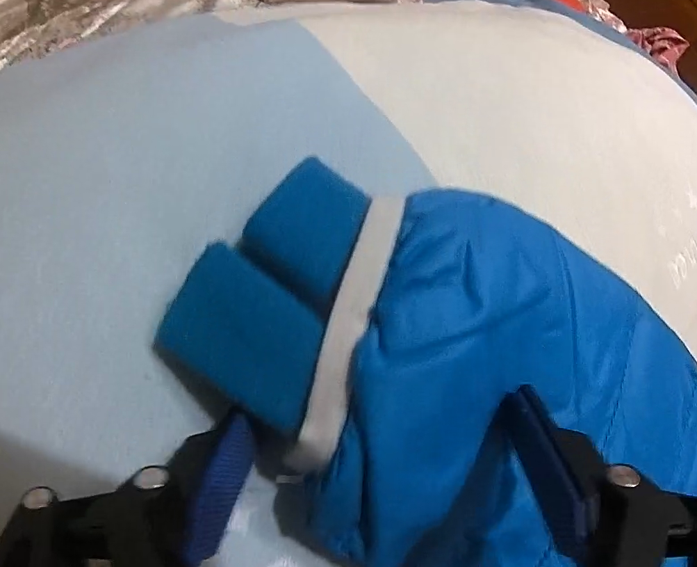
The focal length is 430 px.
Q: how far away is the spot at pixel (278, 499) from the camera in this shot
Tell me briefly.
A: The distance between the lens and the spot at pixel (278, 499) is 103 millimetres.
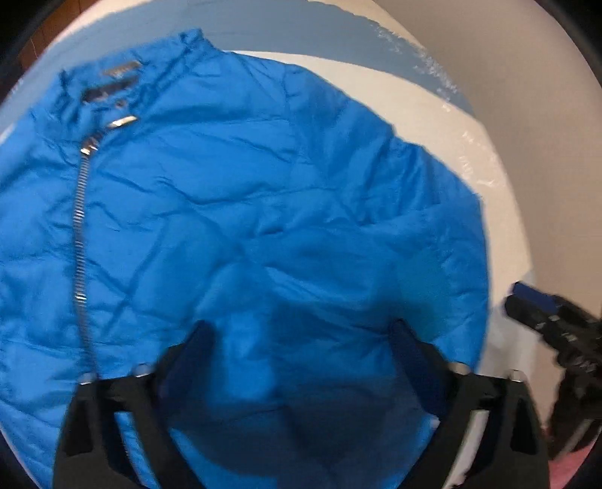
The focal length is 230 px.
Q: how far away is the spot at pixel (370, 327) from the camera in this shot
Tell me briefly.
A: The distance between the lens and the spot at pixel (370, 327) is 130 millimetres.
